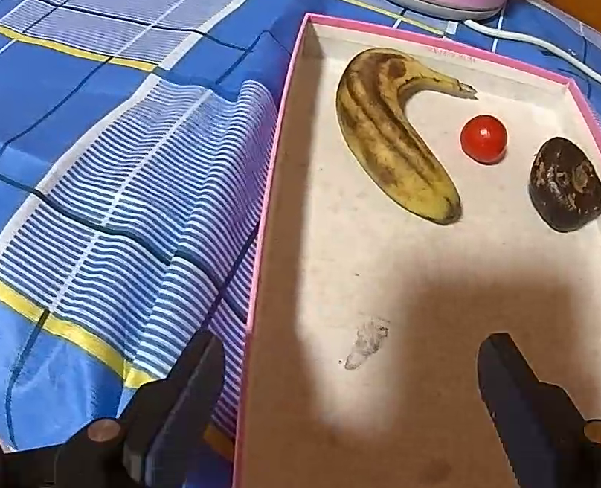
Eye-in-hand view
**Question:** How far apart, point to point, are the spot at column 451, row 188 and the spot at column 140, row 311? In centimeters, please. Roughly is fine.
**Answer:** 14

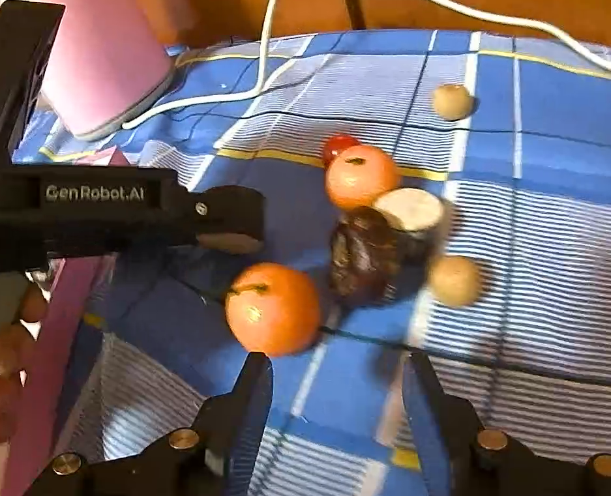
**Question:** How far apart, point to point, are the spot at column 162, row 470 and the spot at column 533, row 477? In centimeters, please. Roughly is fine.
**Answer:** 7

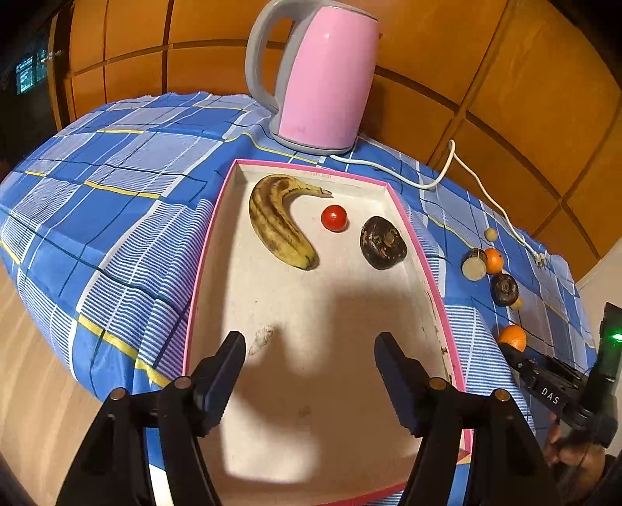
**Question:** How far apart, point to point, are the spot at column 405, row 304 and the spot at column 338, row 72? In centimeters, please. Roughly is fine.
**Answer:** 29

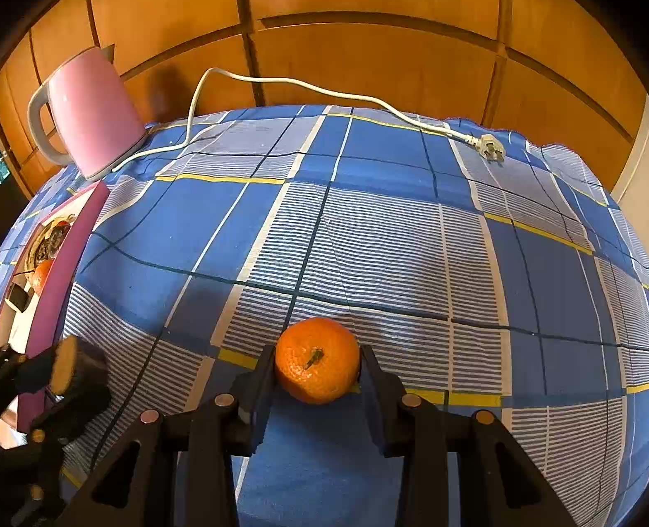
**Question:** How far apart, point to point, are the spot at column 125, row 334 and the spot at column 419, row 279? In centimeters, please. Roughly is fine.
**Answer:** 20

